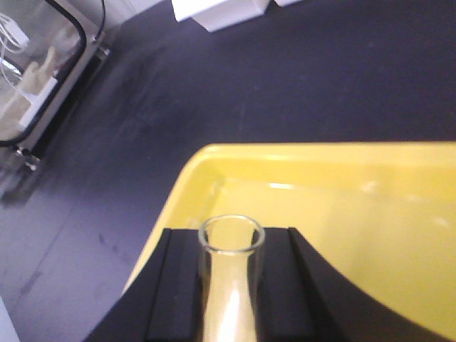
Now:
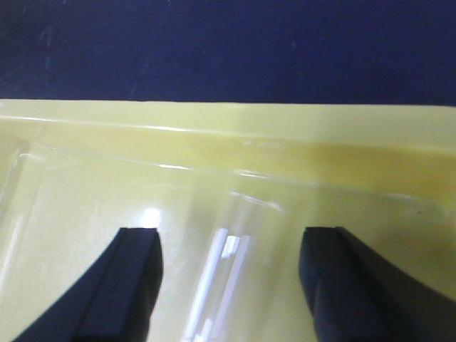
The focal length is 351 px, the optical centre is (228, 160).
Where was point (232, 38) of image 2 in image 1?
[402, 110]
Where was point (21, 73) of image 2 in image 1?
[217, 133]
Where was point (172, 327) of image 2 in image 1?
hidden
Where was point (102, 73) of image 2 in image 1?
[288, 133]
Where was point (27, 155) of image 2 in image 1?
[222, 188]
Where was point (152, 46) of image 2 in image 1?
[331, 116]
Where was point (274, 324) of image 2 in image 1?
[444, 307]
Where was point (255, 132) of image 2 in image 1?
[437, 161]
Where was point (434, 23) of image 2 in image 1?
out of view
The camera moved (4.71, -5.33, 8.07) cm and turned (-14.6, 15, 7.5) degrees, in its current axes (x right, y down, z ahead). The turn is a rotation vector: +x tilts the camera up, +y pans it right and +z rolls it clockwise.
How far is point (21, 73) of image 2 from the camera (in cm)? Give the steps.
In image 1: (217, 133)
Lens distortion: small
Without the rotation = (217, 133) rotated by (14.6, -15, -7.5) degrees = (108, 44)
Disparity in x = 108 - 21 = 87 px
Pixels from centre = 108 - 228 = -120 px
Depth = (focal length * move right - pixels from centre * move ahead) / disparity = (351 * 4.71 - (-120) * 8.07) / 87 = (1653.21 - (-968.4)) / 87 = 2621.61 / 87 = 30.1 cm
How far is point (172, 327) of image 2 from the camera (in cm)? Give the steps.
In image 1: hidden, so can't triangulate
Estimated depth ≈ 16.8 cm
